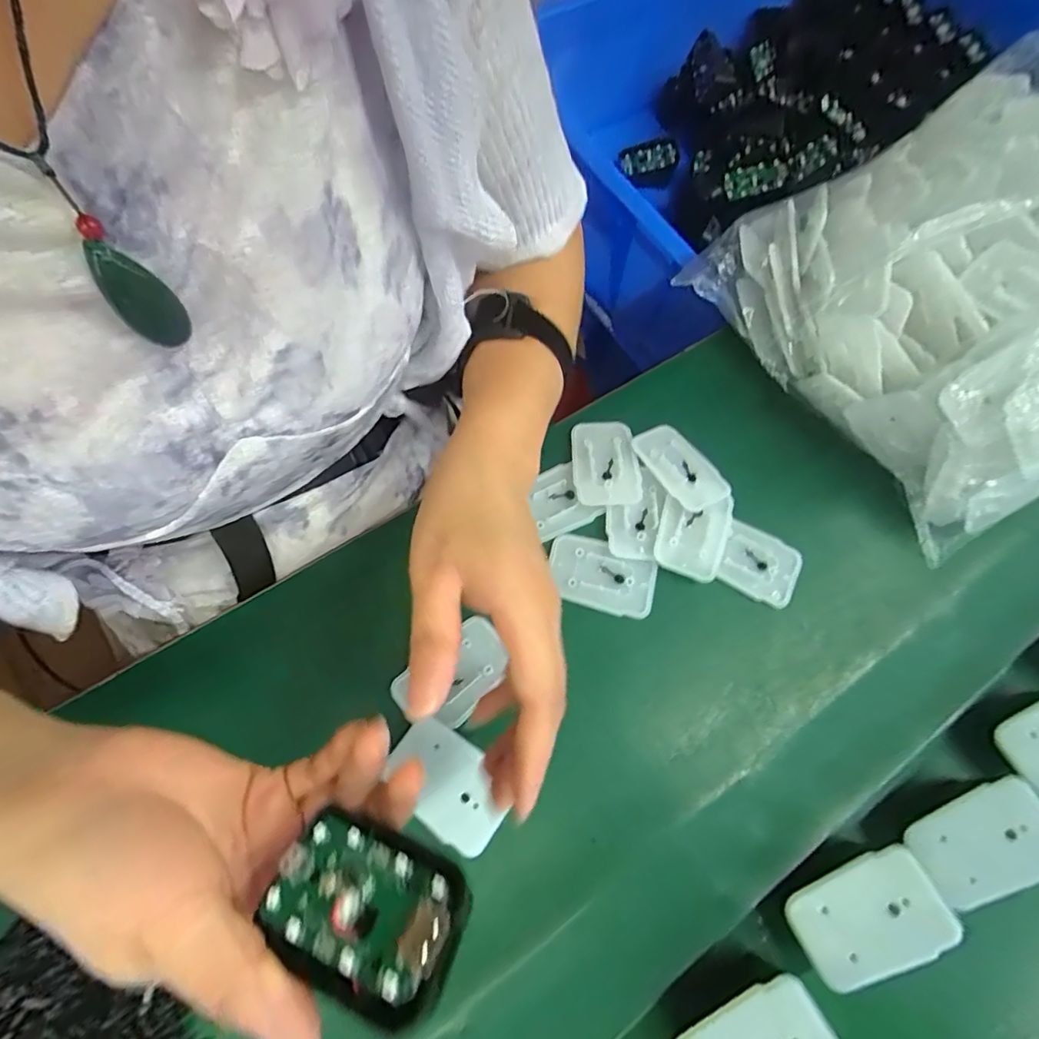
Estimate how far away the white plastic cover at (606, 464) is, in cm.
33.9
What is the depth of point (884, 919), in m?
0.234
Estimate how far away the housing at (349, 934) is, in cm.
15.6
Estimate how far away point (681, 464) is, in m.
0.336
